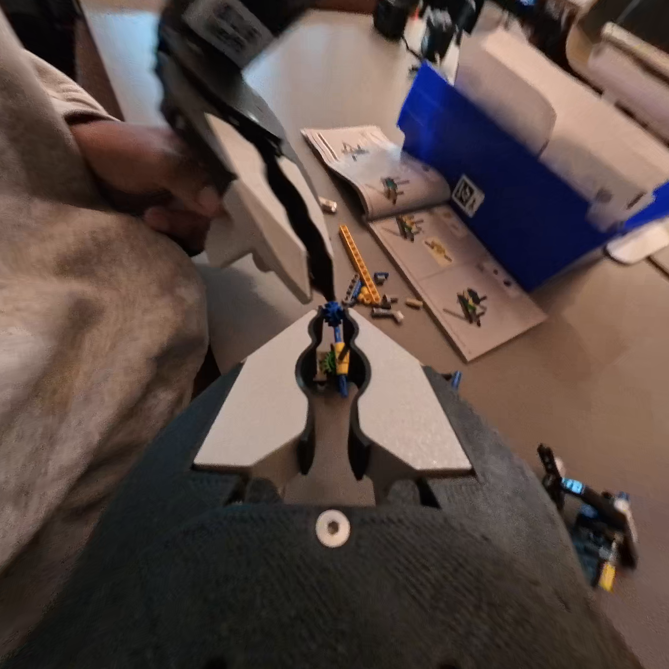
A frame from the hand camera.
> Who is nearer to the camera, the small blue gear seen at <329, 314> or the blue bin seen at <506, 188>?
the small blue gear
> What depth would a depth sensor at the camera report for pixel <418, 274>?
0.300 m
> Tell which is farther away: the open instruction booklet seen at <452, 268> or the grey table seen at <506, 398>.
the open instruction booklet
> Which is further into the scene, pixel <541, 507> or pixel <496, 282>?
pixel <496, 282>
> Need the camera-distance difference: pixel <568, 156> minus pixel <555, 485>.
0.035 m
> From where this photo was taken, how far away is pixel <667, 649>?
0.185 m
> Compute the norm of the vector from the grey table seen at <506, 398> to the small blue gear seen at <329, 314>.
0.202 m
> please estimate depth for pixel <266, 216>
0.135 m
